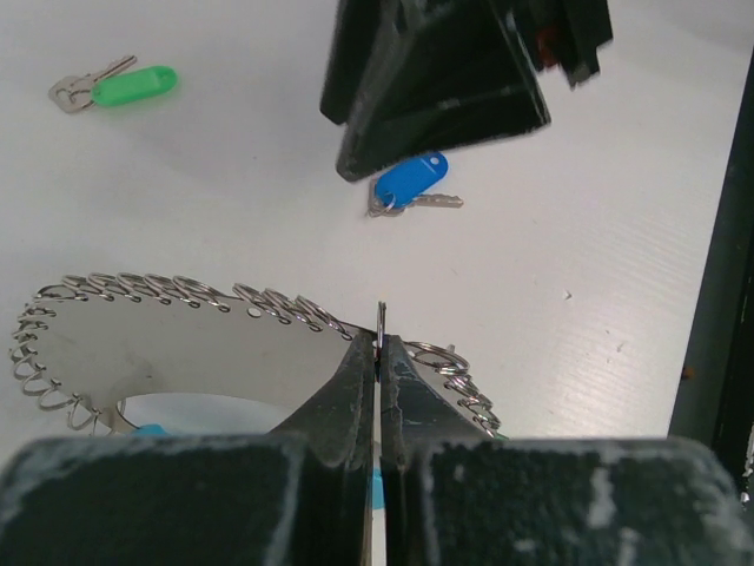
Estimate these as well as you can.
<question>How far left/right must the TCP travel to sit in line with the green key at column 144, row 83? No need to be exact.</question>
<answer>left: 5 in</answer>
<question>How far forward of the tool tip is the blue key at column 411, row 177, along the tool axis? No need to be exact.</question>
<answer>6 in</answer>
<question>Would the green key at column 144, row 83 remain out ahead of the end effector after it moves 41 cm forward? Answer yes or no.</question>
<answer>no</answer>
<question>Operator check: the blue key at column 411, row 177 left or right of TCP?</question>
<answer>right</answer>
